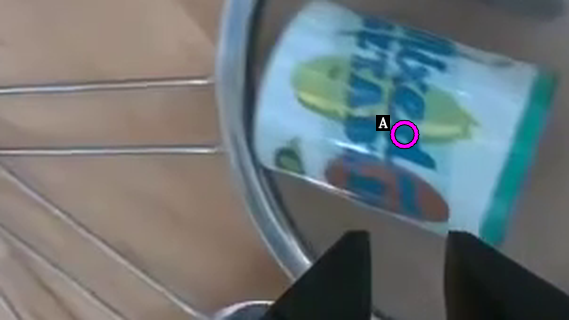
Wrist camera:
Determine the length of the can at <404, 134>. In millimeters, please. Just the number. 80
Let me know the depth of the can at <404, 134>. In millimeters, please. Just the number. 170
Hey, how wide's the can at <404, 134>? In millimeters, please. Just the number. 53
